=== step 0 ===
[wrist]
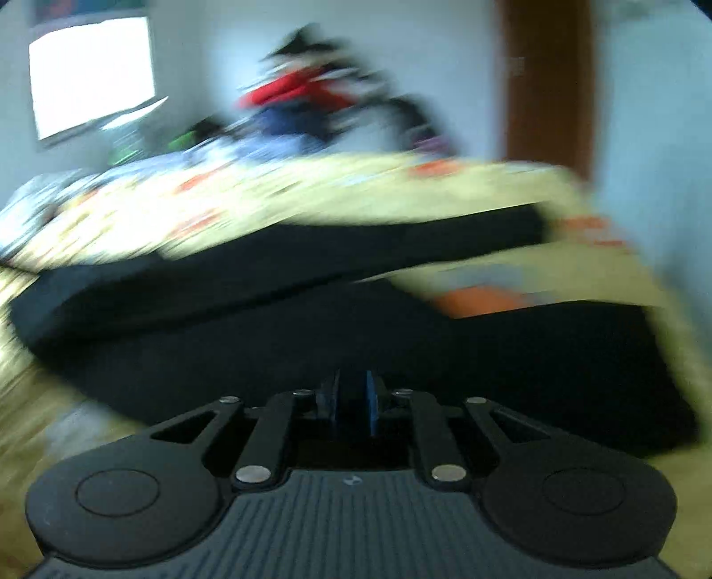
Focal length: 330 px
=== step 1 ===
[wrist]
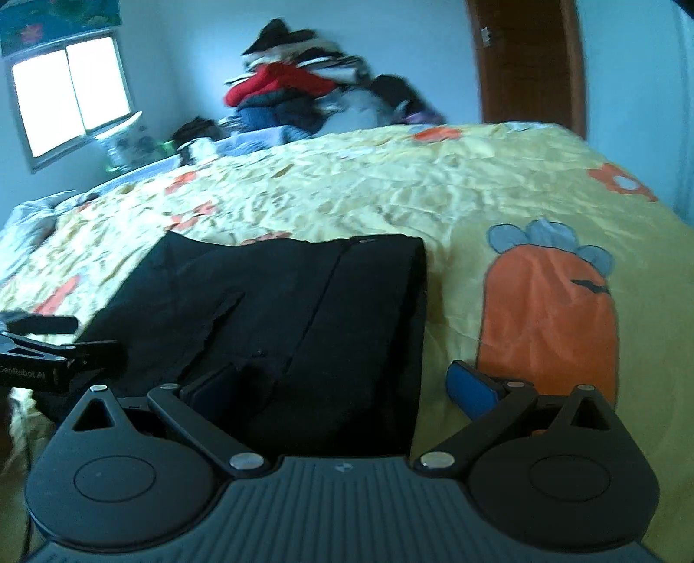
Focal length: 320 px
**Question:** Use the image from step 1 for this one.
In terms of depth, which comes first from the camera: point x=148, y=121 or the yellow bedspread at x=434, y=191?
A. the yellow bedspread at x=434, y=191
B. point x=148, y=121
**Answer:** A

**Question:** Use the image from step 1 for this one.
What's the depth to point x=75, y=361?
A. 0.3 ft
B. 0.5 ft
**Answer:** B

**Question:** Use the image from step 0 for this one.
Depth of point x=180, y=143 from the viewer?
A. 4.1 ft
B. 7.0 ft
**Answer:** B

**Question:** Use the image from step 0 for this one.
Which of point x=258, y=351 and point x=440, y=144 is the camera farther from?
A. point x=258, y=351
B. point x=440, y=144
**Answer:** B

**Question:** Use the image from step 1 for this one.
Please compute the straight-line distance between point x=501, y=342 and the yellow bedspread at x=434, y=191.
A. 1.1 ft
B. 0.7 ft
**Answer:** B

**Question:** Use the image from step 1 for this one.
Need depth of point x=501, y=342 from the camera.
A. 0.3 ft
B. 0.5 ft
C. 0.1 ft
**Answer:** B

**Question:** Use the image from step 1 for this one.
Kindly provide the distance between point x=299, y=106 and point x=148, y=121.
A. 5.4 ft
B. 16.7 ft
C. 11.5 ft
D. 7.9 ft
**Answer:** A

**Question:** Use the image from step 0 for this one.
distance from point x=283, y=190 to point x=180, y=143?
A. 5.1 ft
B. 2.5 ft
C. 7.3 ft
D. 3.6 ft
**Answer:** C

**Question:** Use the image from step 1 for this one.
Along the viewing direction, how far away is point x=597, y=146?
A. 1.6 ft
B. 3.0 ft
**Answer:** B

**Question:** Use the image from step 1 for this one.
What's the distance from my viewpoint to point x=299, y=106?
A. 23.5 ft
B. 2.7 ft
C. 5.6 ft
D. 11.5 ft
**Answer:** C

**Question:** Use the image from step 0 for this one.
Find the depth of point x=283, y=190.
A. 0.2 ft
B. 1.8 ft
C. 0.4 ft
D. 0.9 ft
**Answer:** B

